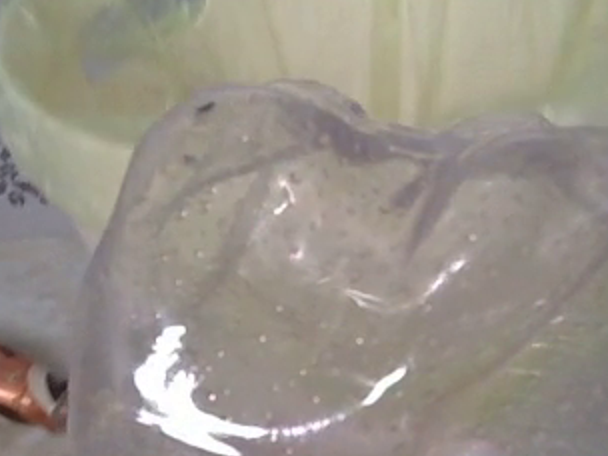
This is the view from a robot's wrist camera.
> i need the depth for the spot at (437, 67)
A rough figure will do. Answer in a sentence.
It's about 446 mm away.
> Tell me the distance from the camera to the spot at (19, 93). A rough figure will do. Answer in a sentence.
The camera is 257 mm from the spot at (19, 93).
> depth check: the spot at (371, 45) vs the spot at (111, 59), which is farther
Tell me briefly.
The spot at (371, 45), by depth.
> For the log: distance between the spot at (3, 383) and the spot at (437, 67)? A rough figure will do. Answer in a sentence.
The distance is about 335 mm.
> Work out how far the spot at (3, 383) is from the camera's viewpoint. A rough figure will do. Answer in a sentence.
The camera is 511 mm from the spot at (3, 383).
